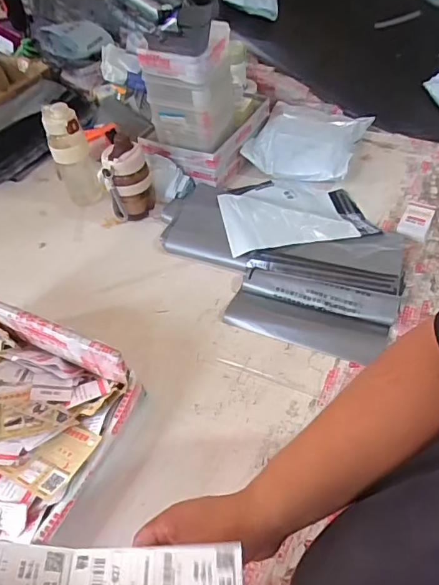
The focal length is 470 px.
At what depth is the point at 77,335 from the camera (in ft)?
2.176

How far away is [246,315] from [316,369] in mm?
153

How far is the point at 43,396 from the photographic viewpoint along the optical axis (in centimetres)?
65.5

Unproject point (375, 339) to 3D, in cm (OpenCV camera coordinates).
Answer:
(25.0, 7.5, 76.3)

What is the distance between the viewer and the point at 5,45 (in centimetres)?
162.0

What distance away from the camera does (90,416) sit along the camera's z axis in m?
0.625

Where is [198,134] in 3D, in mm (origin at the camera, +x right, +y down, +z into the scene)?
(-43, -330, 987)

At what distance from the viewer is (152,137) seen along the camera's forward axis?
1.056 meters

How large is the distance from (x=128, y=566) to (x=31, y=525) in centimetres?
25.1

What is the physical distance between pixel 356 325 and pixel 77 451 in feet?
1.537

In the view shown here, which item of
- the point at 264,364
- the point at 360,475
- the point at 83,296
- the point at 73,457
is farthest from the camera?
the point at 83,296

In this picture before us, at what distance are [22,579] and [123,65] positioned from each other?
1.263 meters

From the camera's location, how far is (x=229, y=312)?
0.832 metres

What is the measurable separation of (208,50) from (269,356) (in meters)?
0.564

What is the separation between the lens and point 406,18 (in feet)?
5.663

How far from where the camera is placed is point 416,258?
0.890 metres

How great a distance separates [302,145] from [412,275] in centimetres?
41.8

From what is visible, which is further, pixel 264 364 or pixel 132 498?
pixel 264 364

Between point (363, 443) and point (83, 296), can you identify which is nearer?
point (363, 443)

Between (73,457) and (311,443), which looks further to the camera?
(73,457)

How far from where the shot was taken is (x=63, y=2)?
143.4 centimetres

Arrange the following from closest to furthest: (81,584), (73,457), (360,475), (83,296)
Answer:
(81,584)
(360,475)
(73,457)
(83,296)

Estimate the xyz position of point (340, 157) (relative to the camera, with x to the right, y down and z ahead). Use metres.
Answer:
(0.268, -0.297, 1.046)
